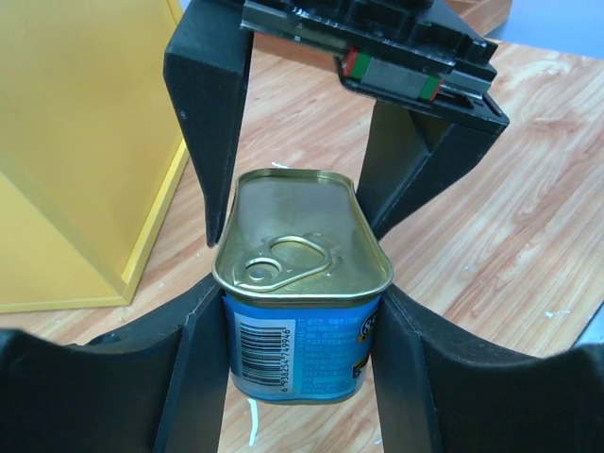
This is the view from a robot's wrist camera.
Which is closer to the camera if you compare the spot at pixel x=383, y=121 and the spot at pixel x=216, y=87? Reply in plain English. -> The spot at pixel x=216, y=87, it seems.
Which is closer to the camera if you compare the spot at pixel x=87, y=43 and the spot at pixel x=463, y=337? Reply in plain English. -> The spot at pixel x=463, y=337, it seems.
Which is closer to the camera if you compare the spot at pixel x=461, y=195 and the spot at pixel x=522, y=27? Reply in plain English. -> The spot at pixel x=461, y=195, it seems.
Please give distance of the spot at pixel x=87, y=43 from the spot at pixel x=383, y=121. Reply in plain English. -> Straight line: 259 millimeters.
